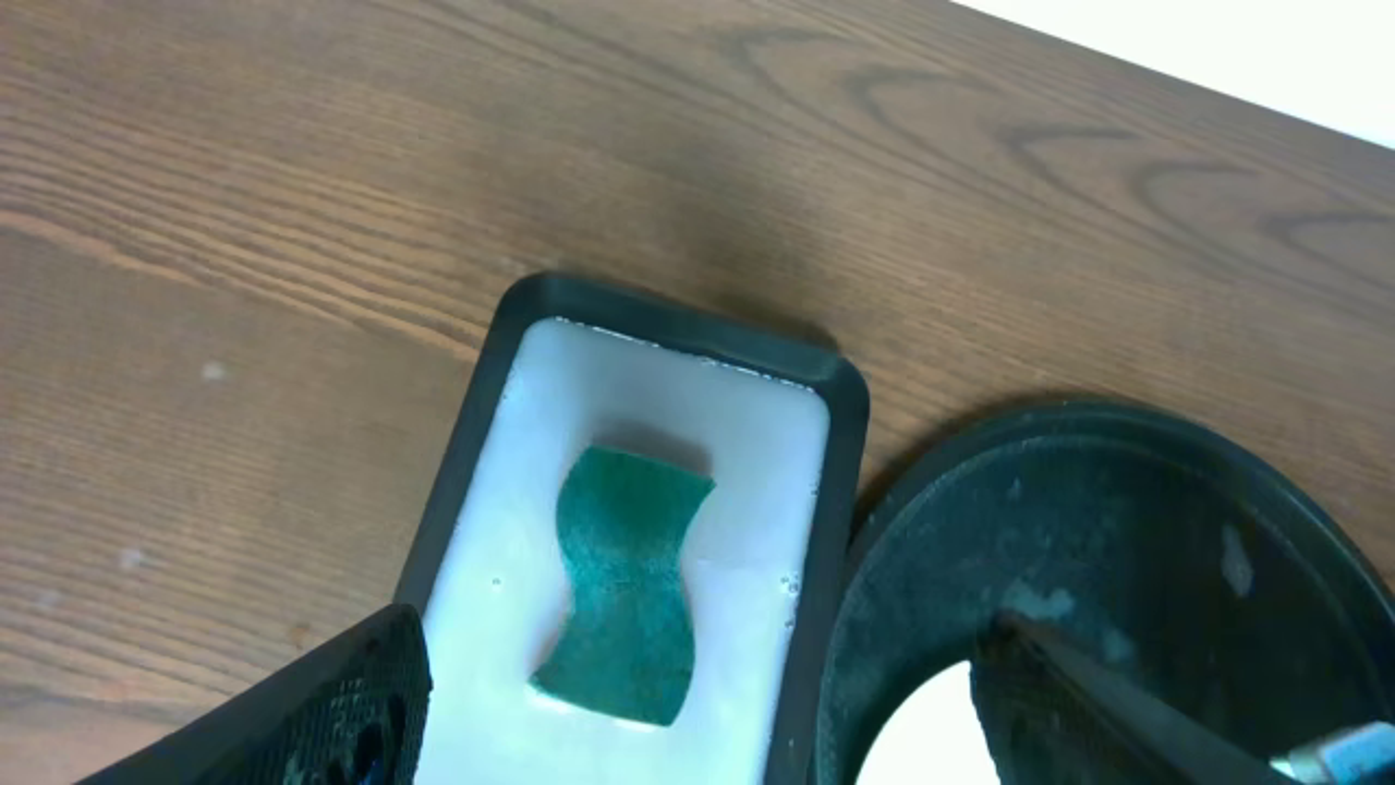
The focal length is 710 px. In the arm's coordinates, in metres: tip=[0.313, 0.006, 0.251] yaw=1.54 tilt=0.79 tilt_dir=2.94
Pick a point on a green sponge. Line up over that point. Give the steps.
Green sponge: at (617, 668)
Where the gripper would land: (606, 633)
Error right in the image ≈ 0.005 m
Error up in the image ≈ -0.015 m
Image right, in the arm's axes = (cos(yaw), sin(yaw)) = (cos(1.54), sin(1.54)) = (0.031, 1.000)
Image up, in the arm's axes = (-sin(yaw), cos(yaw)) = (-1.000, 0.031)
Move = error right * image right + error up * image up = 0.005 * (0.031, 1.000) + (-0.015) * (-1.000, 0.031) = (0.015, 0.005) m
Target = tip + move = (0.313, 0.006) + (0.015, 0.005) = (0.328, 0.011) m
Distance to move = sqrt(0.015^2 + 0.005^2) = 0.016 m
Already lined up (within 0.02 m)? 0.016 < 0.02, so yes
